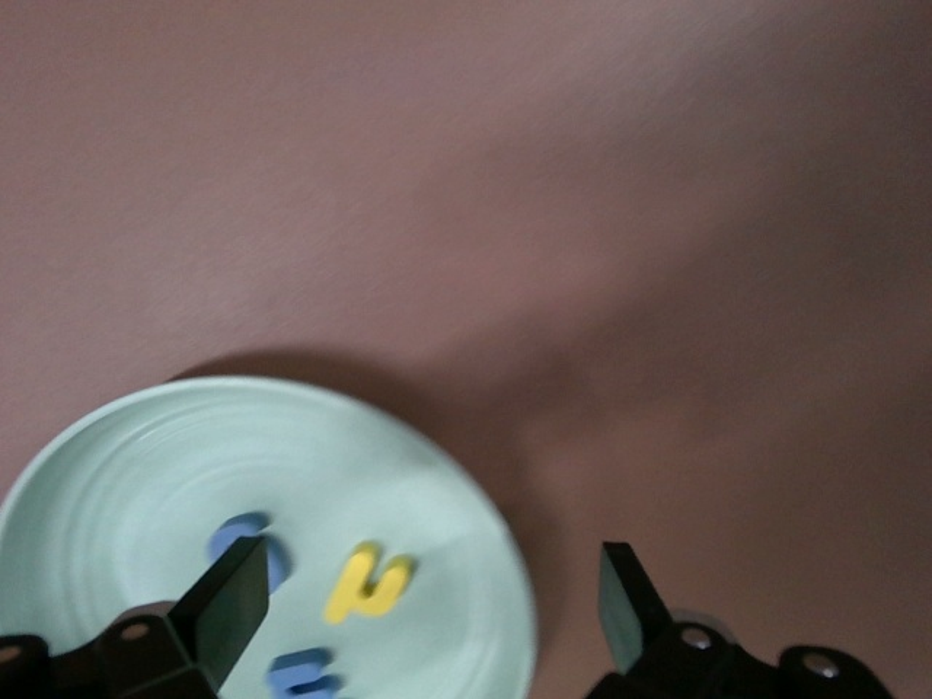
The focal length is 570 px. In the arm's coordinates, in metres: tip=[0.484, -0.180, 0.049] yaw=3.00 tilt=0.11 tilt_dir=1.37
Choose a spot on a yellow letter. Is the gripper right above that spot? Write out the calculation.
Yellow letter: at (364, 596)
Spot straight below the gripper: (443, 501)
Offset right in the image ≈ -0.031 m
Offset up in the image ≈ -0.039 m
Image right, in the arm's axes = (cos(yaw), sin(yaw)) = (cos(3.00), sin(3.00)) = (-0.990, 0.141)
Image up, in the arm's axes = (-sin(yaw), cos(yaw)) = (-0.141, -0.990)
Move = offset right · image right + offset up · image up = -0.031 · (-0.990, 0.141) + (-0.039) · (-0.141, -0.990) = (0.036, 0.034) m
Goal = tip + move = (0.484, -0.180) + (0.036, 0.034) = (0.520, -0.146) m
Distance to move = √(0.036² + 0.034²) = 0.050 m
Lined up (within 0.02 m)? 0.050 ≥ 0.02, so no
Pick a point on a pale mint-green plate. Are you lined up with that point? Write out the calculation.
Pale mint-green plate: at (108, 520)
Spot straight below the gripper: (443, 501)
Offset right in the image ≈ -0.131 m
Offset up in the image ≈ -0.011 m
Image right, in the arm's axes = (cos(yaw), sin(yaw)) = (cos(3.00), sin(3.00)) = (-0.990, 0.141)
Image up, in the arm's axes = (-sin(yaw), cos(yaw)) = (-0.141, -0.990)
Move = offset right · image right + offset up · image up = -0.131 · (-0.990, 0.141) + (-0.011) · (-0.141, -0.990) = (0.131, -0.008) m
Goal = tip + move = (0.484, -0.180) + (0.131, -0.008) = (0.615, -0.188) m
Distance to move = √(0.131² + (-0.008)²) = 0.131 m
Lined up (within 0.02 m)? 0.131 ≥ 0.02, so no
